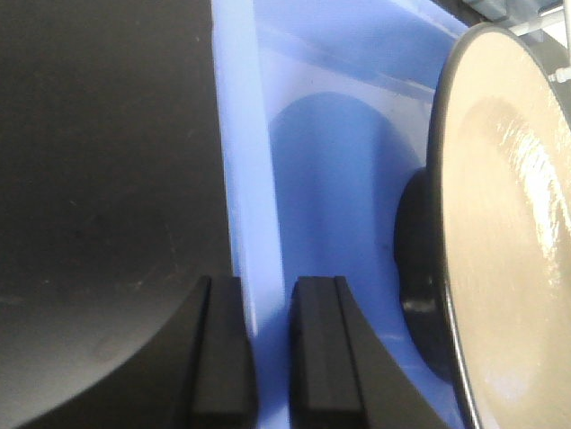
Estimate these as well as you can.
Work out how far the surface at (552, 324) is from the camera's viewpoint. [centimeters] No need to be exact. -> 25 cm.
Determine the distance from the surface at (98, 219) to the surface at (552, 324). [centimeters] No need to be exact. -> 29 cm.
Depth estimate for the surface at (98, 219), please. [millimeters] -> 319 mm.
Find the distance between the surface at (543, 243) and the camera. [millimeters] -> 270 mm.
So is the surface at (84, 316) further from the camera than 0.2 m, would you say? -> Yes.
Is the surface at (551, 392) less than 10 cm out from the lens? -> No.
